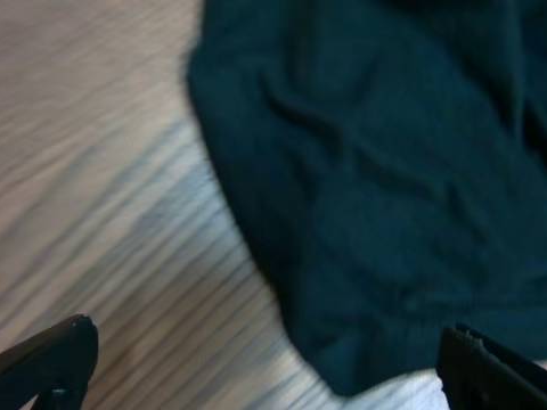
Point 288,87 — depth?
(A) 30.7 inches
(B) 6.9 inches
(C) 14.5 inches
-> (B) 6.9 inches
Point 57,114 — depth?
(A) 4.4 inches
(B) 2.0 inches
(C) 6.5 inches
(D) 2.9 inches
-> (C) 6.5 inches
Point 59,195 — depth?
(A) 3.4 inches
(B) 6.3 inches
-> (B) 6.3 inches
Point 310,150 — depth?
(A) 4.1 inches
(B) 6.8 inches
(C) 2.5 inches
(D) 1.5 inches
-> (B) 6.8 inches
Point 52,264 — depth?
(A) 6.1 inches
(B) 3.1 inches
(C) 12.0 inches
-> (A) 6.1 inches
